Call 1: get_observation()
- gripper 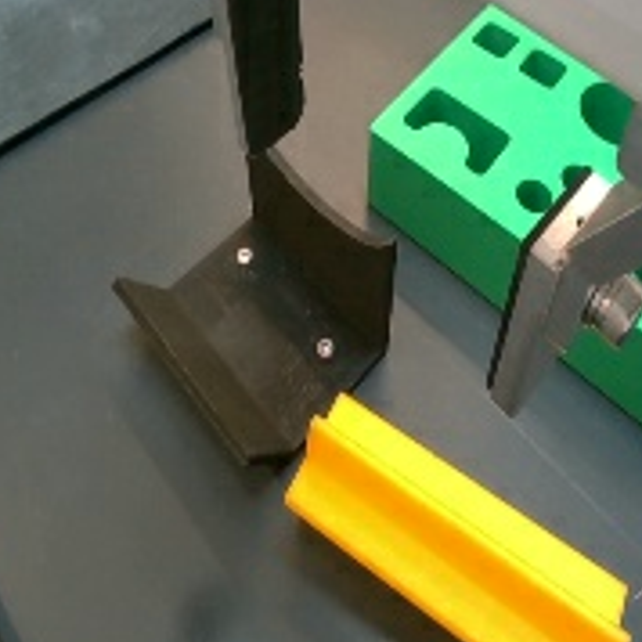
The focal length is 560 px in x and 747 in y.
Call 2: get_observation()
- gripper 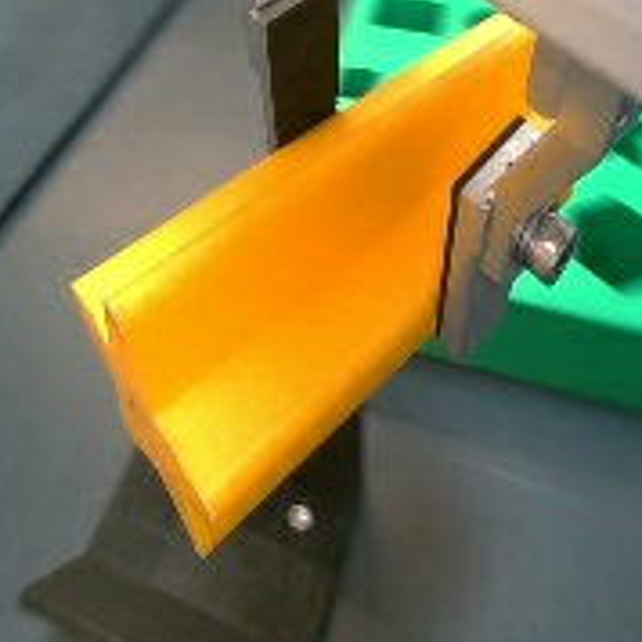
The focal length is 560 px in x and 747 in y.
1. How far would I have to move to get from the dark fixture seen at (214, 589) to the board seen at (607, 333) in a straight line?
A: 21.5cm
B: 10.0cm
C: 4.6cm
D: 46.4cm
A
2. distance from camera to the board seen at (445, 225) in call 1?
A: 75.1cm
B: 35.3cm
B
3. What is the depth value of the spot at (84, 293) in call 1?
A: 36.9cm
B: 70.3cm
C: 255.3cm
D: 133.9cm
A
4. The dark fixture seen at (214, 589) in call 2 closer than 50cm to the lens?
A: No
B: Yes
B
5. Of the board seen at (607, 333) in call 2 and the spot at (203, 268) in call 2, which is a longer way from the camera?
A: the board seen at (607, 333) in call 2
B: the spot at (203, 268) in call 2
A
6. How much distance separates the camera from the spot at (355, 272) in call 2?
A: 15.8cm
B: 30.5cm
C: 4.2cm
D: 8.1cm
A
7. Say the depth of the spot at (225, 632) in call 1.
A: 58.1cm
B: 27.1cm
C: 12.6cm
B
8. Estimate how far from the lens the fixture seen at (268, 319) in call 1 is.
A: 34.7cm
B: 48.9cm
A
